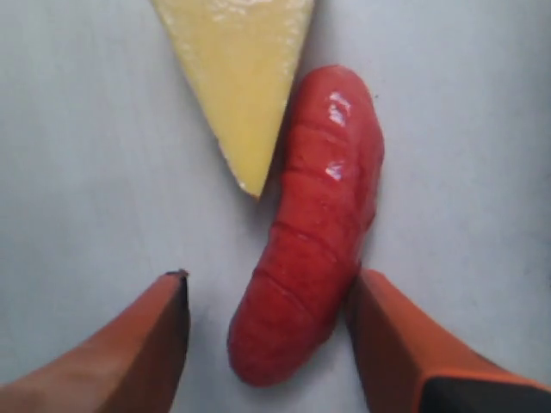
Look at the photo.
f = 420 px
Which is more near to the fingers, the yellow cheese or the red sausage? the red sausage
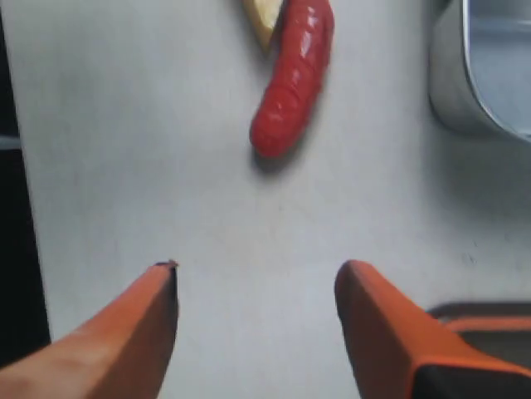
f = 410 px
Which is more near to the fingers, the sausage or the yellow cheese? the sausage
